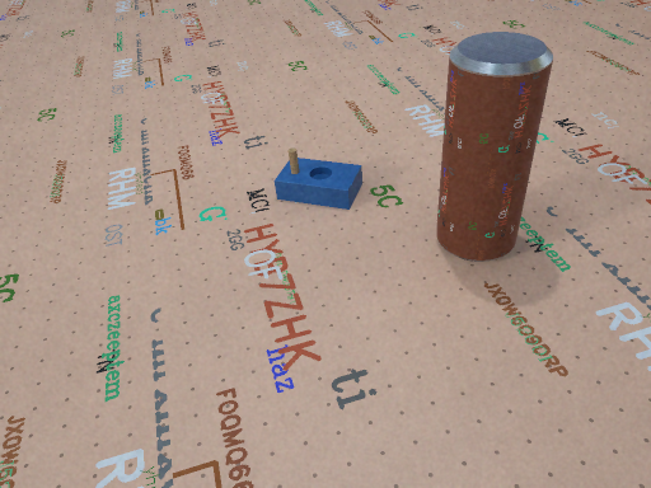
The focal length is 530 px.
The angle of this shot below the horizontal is 40°.
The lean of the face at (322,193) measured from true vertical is 2°.
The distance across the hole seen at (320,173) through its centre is 2 cm.
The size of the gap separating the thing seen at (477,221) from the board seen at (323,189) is 7 cm.
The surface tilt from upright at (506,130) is 0°.
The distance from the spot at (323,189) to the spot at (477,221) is 12 cm.
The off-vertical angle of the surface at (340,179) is 90°.
